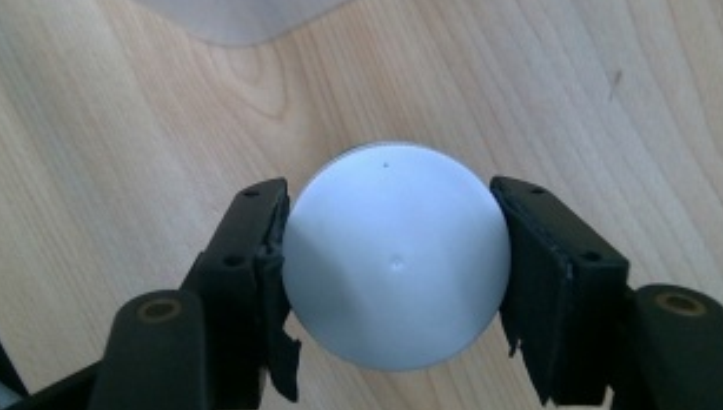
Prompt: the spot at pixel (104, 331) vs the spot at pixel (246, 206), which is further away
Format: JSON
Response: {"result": "spot at pixel (104, 331)"}

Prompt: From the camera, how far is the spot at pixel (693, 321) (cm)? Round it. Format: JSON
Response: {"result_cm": 7}

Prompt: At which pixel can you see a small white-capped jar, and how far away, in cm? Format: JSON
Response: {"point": [392, 255], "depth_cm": 9}

